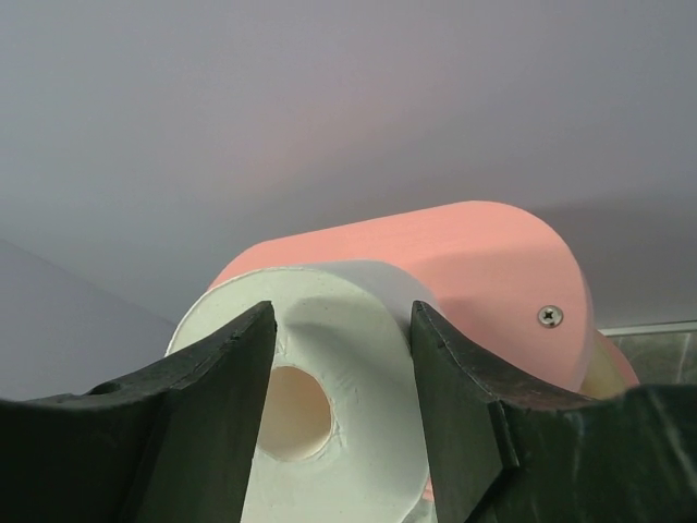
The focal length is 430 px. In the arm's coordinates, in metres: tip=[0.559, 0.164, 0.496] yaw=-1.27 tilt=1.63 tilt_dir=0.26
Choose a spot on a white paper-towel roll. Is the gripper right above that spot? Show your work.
White paper-towel roll: at (340, 457)
Spot straight below the gripper: (341, 312)
Offset right in the picture ≈ -0.021 m
Offset up in the picture ≈ -0.035 m
Picture right, in the arm's axes = (cos(yaw), sin(yaw)) = (cos(-1.27), sin(-1.27)) = (0.296, -0.955)
Picture up, in the arm's axes = (-sin(yaw), cos(yaw)) = (0.955, 0.296)
Move = offset right * picture right + offset up * picture up = -0.021 * (0.296, -0.955) + (-0.035) * (0.955, 0.296) = (-0.040, 0.010) m
New position = tip + move = (0.559, 0.164) + (-0.040, 0.010) = (0.519, 0.174) m
Length of the move = sqrt((-0.040)^2 + 0.010^2) = 0.041 m
Lined up (within 0.02 m)? 0.041 >= 0.02, so no
